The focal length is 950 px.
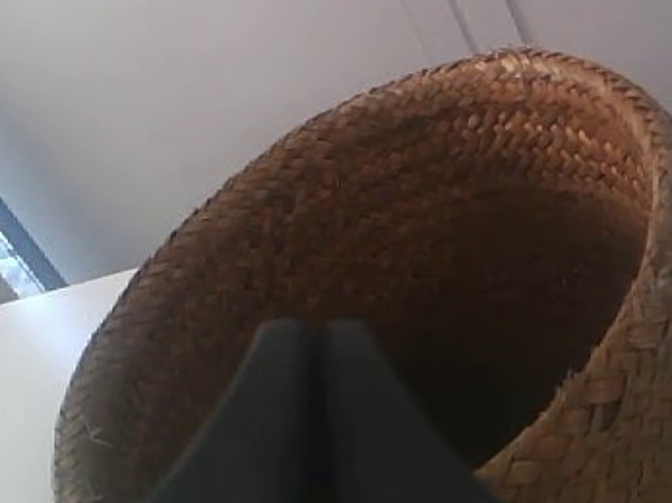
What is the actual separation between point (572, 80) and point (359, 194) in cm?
15.1

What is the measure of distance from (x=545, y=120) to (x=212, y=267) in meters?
0.18

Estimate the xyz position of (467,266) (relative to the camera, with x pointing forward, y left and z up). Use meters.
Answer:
(0.513, -0.070, -0.007)

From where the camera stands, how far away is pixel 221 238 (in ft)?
1.60

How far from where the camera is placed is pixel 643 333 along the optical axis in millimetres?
267

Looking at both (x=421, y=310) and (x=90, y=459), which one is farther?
(x=421, y=310)

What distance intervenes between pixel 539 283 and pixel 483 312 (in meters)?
0.04

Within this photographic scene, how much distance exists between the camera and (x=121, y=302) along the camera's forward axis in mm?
454

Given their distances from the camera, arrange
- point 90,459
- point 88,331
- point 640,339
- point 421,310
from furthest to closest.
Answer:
point 88,331
point 421,310
point 90,459
point 640,339

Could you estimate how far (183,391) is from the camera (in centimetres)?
46.2

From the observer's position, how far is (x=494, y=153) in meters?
0.45

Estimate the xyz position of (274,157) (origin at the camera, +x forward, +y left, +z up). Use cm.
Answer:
(50.1, 3.3, 4.9)

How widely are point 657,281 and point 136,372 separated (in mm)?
248

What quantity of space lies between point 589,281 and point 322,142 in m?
0.15

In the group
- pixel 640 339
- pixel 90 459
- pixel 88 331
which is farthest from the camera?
pixel 88 331

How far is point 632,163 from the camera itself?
375 mm

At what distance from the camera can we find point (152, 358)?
0.45m

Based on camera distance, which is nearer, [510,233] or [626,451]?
[626,451]

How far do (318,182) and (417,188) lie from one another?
0.05 m

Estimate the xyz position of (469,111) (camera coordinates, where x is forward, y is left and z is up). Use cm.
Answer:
(45.0, -6.3, 6.6)

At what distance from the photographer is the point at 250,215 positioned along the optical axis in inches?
19.63

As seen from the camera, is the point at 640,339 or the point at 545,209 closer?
the point at 640,339

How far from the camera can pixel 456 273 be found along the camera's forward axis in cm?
51.8
